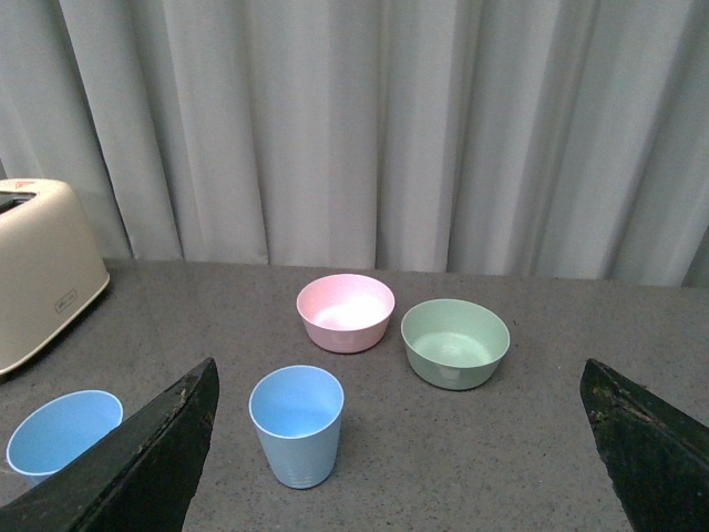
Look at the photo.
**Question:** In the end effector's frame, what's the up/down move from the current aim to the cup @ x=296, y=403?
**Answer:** down 23.9 centimetres

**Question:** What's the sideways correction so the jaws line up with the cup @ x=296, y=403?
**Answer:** left 6.3 centimetres

